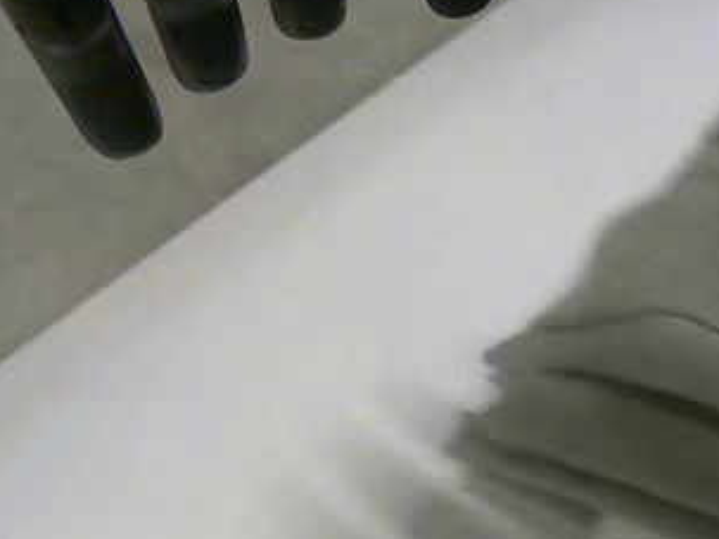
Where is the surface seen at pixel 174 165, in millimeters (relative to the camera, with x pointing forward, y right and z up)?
(674, -124, 70)

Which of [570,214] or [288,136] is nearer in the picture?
[570,214]

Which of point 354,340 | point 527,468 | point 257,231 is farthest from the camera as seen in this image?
point 257,231

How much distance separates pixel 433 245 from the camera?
1.523ft

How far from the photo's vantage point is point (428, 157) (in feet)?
1.810

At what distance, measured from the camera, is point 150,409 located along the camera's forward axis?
451 mm

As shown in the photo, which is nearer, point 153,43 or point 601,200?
point 601,200

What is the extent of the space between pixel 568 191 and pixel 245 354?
17.4cm

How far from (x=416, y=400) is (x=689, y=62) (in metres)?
0.258

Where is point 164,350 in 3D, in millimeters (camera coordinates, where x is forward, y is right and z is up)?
(507, -101, -44)

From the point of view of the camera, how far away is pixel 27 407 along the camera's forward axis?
54.2 centimetres

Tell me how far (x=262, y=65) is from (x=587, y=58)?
0.782ft

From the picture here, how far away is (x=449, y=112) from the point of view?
1.961 ft

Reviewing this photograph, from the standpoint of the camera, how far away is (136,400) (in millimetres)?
468

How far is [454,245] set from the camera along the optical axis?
45.4 cm

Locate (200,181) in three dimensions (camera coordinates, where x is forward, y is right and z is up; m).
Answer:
(0.681, -0.108, 0.059)

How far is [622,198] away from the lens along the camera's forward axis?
16.66 inches

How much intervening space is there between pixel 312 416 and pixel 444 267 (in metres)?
0.100

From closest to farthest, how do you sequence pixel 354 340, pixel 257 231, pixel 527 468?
1. pixel 527 468
2. pixel 354 340
3. pixel 257 231

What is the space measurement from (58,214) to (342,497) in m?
0.383

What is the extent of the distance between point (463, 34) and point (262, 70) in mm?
155

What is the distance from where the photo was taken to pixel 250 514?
351 mm

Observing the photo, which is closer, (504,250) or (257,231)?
(504,250)
